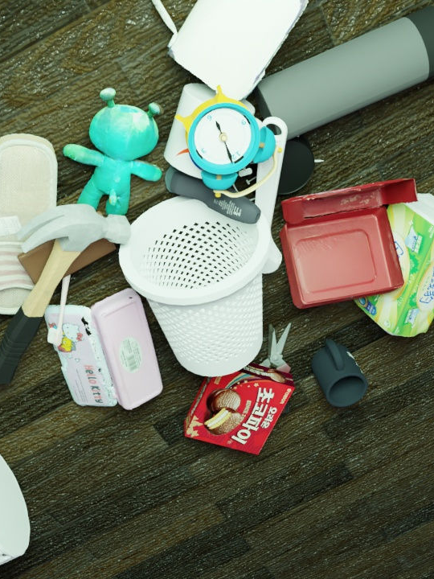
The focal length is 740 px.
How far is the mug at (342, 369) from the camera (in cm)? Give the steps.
Edge pixels: (325, 340), (360, 399)
Physical size across the line of sight ≈ 11.2 cm
Size in the image = sqrt((360 - 325)^2 + (399 - 340)^2) = 69 px
Distance from the camera = focal length * physical size / size in the image = 740 * 11.2 / 69 = 120.1 cm
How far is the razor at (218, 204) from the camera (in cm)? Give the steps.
Edge pixels: (164, 177), (259, 216)
Physical size across the line of sight ≈ 13.4 cm
Size in the image = sqrt((259 - 164)^2 + (216 - 177)^2) = 103 px
Distance from the camera = focal length * physical size / size in the image = 740 * 13.4 / 103 = 96.3 cm
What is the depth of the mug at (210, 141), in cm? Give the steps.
Edge pixels: (219, 90), (190, 176)
Physical size across the line of sight ≈ 11.3 cm
Size in the image = sqrt((219 - 190)^2 + (176 - 90)^2) = 91 px
Distance from the camera = focal length * physical size / size in the image = 740 * 11.3 / 91 = 91.9 cm
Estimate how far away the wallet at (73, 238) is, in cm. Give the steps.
Edge pixels: (23, 267), (124, 217)
Physical size across the line of sight ≈ 14.9 cm
Size in the image = sqrt((124 - 23)^2 + (267 - 217)^2) = 113 px
Distance from the camera = focal length * physical size / size in the image = 740 * 14.9 / 113 = 97.6 cm
